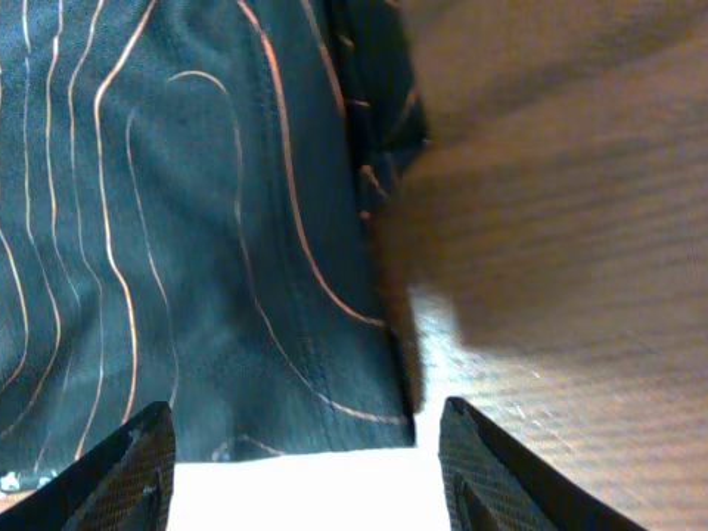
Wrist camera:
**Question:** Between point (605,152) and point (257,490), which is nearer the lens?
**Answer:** point (605,152)

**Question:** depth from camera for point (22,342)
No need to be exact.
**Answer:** 13 centimeters

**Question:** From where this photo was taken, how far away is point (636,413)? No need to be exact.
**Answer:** 11 centimeters

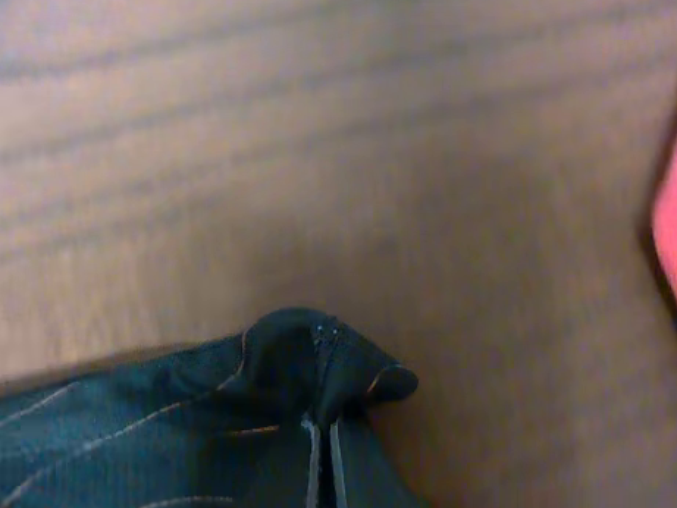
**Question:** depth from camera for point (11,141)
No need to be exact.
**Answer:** 12 centimeters

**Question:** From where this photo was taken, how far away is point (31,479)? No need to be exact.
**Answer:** 10 centimeters

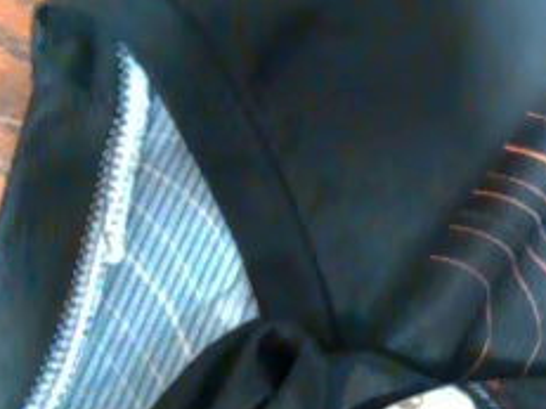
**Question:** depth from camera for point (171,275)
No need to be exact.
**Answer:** 16 centimeters

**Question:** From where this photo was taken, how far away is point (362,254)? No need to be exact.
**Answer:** 18 centimeters

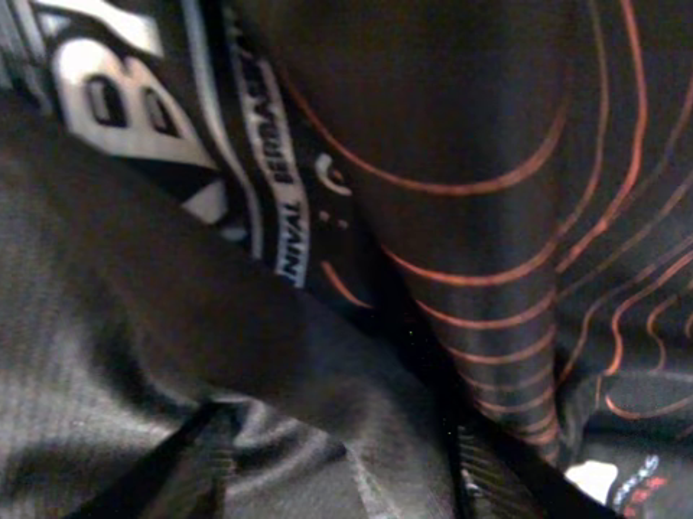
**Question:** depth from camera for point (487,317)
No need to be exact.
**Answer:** 7 centimeters

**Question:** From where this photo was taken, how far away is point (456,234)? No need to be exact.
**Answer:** 7 centimeters

